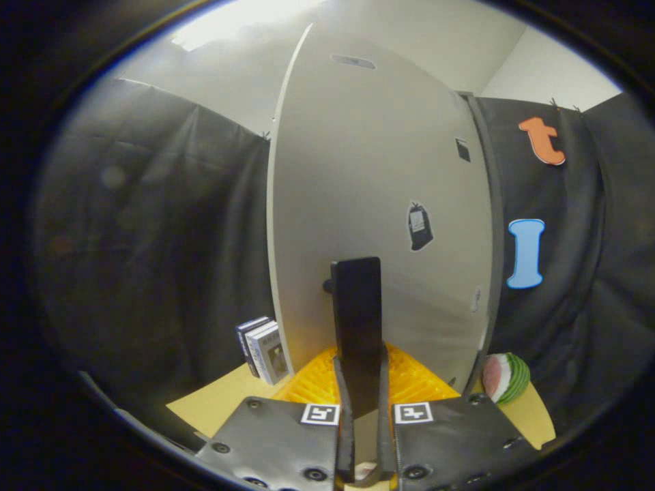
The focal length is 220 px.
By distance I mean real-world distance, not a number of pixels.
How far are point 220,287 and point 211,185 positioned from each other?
498 mm

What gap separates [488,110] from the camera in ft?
1.869

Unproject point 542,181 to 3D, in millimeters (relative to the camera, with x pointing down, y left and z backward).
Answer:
(-296, -774, -506)

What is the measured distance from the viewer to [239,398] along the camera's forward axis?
561 mm

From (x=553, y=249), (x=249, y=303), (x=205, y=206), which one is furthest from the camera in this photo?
(x=249, y=303)

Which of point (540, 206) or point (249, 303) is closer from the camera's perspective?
point (540, 206)

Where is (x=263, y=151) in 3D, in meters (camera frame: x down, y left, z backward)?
(-0.616, 0.387, -1.147)

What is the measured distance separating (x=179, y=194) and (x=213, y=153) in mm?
285

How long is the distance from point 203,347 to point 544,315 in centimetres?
141.5

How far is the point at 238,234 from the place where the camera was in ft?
3.235

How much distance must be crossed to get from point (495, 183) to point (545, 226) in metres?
0.577

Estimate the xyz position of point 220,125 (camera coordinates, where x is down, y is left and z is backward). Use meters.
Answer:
(-0.659, 0.552, -0.838)

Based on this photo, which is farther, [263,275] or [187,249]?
[263,275]

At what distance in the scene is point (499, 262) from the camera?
0.924 ft

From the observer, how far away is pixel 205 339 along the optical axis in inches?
29.57

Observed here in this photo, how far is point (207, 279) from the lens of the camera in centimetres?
82.3

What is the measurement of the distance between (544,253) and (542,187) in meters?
0.292

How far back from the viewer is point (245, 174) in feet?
3.425

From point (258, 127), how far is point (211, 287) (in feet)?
3.437

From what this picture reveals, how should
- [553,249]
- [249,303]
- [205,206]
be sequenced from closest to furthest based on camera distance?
[553,249] → [205,206] → [249,303]

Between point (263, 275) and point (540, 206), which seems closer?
point (540, 206)

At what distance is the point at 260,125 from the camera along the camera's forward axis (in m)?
1.150

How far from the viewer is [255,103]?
1.085 metres
